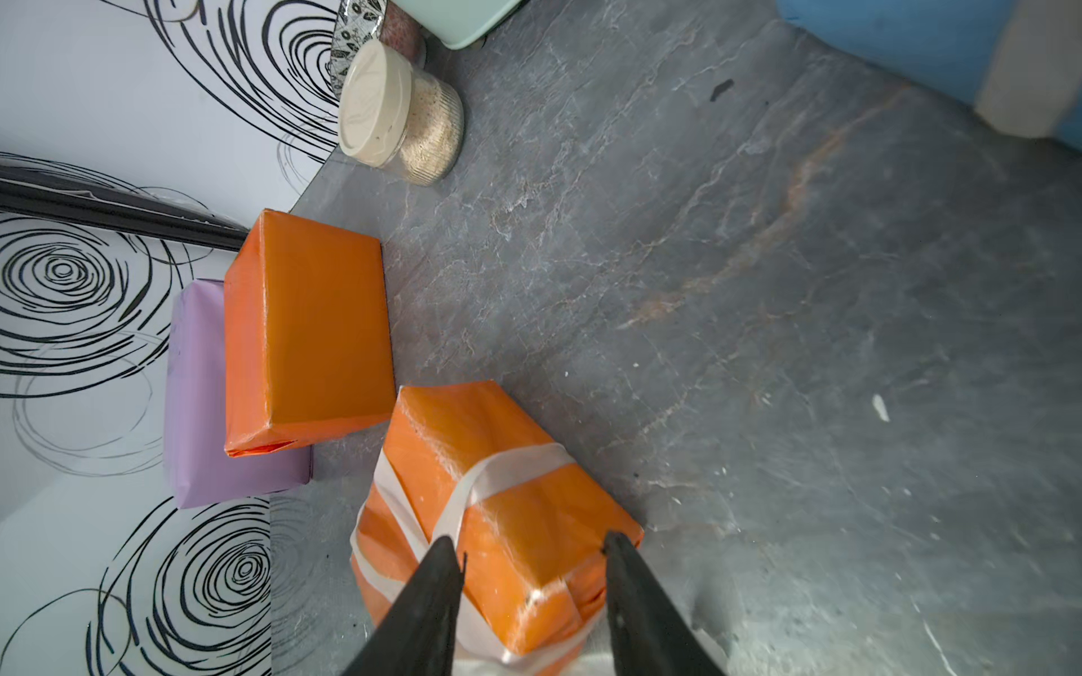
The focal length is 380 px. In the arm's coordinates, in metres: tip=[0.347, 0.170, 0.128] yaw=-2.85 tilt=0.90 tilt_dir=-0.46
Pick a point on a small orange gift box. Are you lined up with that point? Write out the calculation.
Small orange gift box: pixel (310, 376)
Going straight down, the gripper lands at: (697, 471)
Offset right in the image ≈ -0.281 m
Offset up in the image ≈ 0.041 m
Image right, in the arm's axes = (cos(yaw), sin(yaw)) = (cos(-2.85), sin(-2.85)) = (-0.958, -0.287)
Image up, in the arm's axes = (-sin(yaw), cos(yaw)) = (0.287, -0.958)
Move = offset right × image right + offset up × image up = -0.281 × (-0.958, -0.287) + 0.041 × (0.287, -0.958) = (0.281, 0.041) m
Goal = tip + move = (0.347, 0.170) + (0.281, 0.041) = (0.628, 0.211) m
Length of the move = √(0.281² + 0.041²) = 0.284 m
Lined up (within 0.02 m)? 0.284 ≥ 0.02, so no
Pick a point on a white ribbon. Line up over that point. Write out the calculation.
White ribbon: pixel (505, 470)
Going straight down, the gripper lands at: (697, 471)
Offset right in the image ≈ -0.067 m
Offset up in the image ≈ 0.000 m
Image right, in the arm's axes = (cos(yaw), sin(yaw)) = (cos(-2.85), sin(-2.85)) = (-0.958, -0.287)
Image up, in the arm's axes = (-sin(yaw), cos(yaw)) = (0.287, -0.958)
Move = offset right × image right + offset up × image up = -0.067 × (-0.958, -0.287) + 0.000 × (0.287, -0.958) = (0.064, 0.019) m
Goal = tip + move = (0.347, 0.170) + (0.064, 0.019) = (0.411, 0.189) m
Length of the move = √(0.064² + 0.019²) = 0.067 m
Lined up to begin with (within 0.02 m)? 0.067 ≥ 0.02, so no
